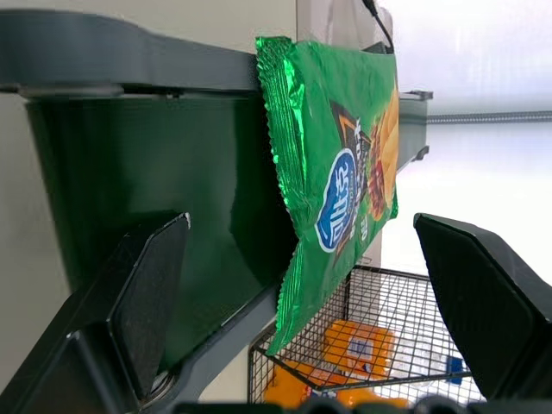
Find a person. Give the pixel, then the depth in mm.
not in frame
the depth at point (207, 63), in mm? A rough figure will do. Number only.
96
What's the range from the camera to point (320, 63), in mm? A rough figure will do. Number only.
121
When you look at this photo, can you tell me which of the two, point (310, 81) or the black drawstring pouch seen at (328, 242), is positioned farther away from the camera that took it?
not in view
